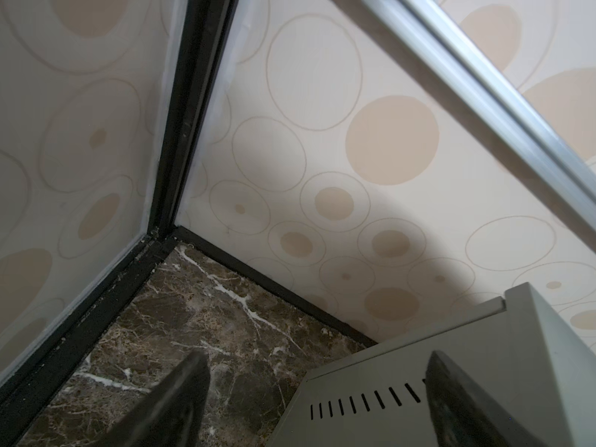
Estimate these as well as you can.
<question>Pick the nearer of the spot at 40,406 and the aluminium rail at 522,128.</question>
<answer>the aluminium rail at 522,128</answer>
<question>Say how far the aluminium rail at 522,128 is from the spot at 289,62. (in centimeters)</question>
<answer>23.5 centimetres</answer>
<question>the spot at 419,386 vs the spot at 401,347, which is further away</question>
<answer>the spot at 401,347</answer>
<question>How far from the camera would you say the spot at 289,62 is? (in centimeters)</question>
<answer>26.6 centimetres</answer>
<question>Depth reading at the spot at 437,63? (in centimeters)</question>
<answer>20.4 centimetres</answer>
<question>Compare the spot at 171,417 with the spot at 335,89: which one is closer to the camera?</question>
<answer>the spot at 171,417</answer>
